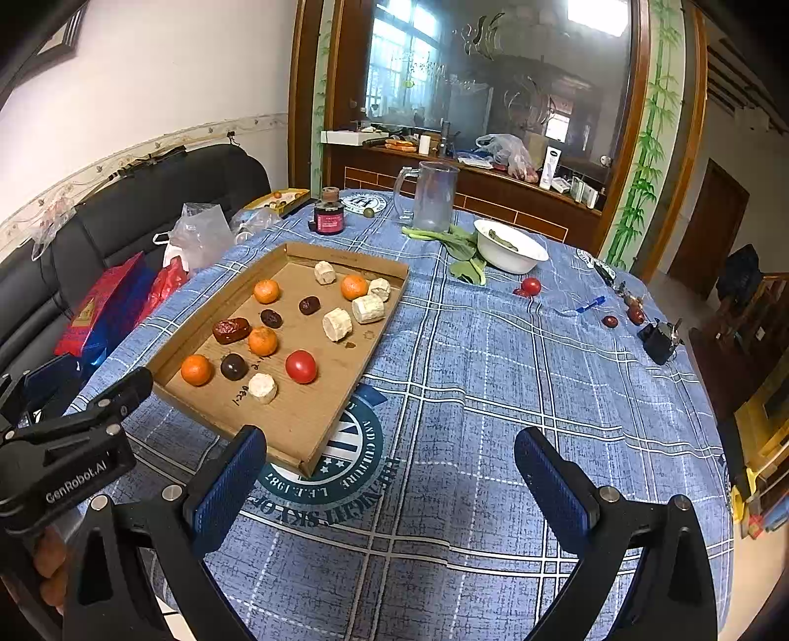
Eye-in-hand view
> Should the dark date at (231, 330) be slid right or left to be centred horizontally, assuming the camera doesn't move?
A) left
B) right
B
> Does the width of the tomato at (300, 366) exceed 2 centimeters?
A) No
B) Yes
B
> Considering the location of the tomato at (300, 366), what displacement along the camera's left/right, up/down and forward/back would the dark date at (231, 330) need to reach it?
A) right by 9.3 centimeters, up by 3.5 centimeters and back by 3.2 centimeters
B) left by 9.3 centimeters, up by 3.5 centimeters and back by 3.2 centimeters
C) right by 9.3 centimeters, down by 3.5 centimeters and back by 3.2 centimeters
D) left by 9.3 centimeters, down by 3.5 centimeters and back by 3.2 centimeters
C
